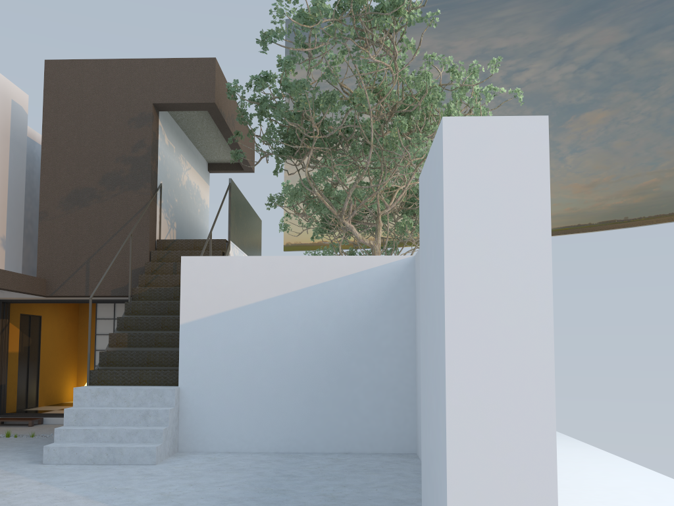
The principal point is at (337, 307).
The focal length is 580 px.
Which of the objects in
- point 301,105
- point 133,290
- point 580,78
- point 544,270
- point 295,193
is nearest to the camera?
point 544,270

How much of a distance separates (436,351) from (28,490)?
3.83m

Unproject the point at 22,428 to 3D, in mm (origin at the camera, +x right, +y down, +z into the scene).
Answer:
(-4837, 1854, 8944)

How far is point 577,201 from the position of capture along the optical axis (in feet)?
59.4

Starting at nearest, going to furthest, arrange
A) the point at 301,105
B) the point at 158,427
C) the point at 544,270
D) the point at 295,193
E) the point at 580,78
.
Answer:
the point at 544,270, the point at 158,427, the point at 301,105, the point at 295,193, the point at 580,78

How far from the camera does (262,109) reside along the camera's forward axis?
8.62m

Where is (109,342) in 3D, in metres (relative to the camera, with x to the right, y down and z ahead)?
(-2.91, 0.44, 7.42)

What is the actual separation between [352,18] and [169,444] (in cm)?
514

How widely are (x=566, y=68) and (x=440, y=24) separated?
189 inches

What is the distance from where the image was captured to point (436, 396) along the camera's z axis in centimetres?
289

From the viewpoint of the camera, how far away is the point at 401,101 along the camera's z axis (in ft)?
26.6

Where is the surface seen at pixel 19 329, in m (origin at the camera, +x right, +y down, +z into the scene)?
(-5.59, 0.37, 10.24)

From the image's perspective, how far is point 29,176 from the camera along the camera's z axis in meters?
12.0

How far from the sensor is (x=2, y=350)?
969 centimetres

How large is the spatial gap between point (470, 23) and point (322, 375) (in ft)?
58.5

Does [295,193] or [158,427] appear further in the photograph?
[295,193]

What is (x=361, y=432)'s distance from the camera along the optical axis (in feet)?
21.6

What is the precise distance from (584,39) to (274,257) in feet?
53.6

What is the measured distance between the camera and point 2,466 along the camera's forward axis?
5.80 metres

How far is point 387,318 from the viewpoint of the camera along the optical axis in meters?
6.65

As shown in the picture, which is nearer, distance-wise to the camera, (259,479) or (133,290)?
(259,479)

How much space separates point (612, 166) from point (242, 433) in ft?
50.8
